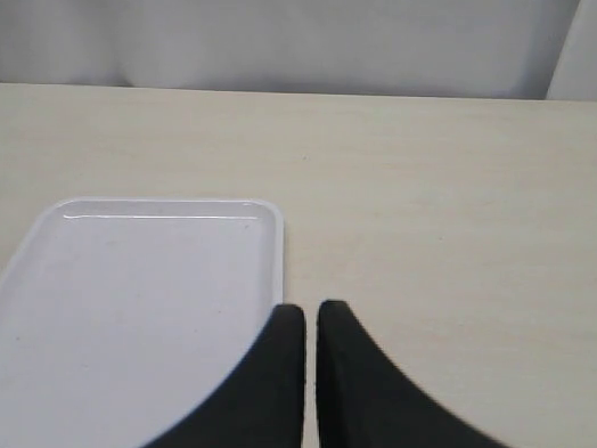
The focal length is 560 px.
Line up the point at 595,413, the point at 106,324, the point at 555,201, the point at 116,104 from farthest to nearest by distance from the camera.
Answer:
the point at 116,104, the point at 555,201, the point at 106,324, the point at 595,413

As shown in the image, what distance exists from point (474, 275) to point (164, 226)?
250 millimetres

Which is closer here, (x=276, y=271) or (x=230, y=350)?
(x=230, y=350)

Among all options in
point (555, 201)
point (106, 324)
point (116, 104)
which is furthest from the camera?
point (116, 104)

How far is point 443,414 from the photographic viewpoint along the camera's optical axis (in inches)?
2.91

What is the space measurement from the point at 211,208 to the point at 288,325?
38.2cm

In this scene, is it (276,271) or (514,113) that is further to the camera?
(514,113)

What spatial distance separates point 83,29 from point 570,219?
22.34 inches

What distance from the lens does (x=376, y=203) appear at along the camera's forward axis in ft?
1.643

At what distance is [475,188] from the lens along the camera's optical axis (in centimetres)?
52.6

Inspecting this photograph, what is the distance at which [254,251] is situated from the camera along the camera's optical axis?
0.444m

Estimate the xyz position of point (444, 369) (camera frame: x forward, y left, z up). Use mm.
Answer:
(356, -91, -91)

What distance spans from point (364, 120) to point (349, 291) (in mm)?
286

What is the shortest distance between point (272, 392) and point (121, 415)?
27.7 centimetres

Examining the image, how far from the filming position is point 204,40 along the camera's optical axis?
0.674 m

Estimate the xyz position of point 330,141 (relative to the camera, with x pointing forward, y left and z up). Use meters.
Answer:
(0.593, -0.034, 0.087)

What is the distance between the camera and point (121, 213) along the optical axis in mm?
474

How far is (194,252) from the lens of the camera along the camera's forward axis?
1.445 feet

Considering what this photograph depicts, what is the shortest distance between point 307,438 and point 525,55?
1.822 feet

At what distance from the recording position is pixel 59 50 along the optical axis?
2.241 ft

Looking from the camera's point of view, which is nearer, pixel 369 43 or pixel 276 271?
pixel 276 271

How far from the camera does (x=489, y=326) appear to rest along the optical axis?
0.386 m

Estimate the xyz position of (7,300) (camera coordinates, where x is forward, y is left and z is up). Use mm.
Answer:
(388, 200, -52)
